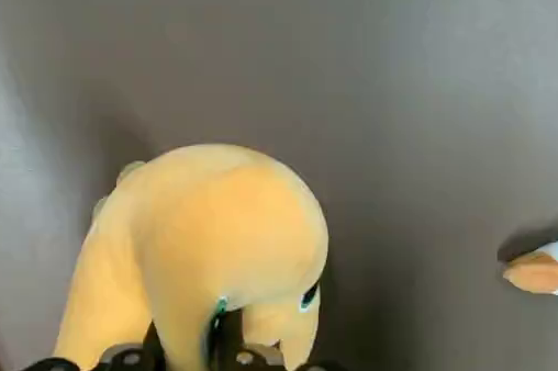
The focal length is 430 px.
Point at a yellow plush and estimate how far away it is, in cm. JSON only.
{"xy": [205, 227], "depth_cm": 13.4}
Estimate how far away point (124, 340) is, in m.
0.137
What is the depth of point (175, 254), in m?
0.132
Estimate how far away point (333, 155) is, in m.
0.273
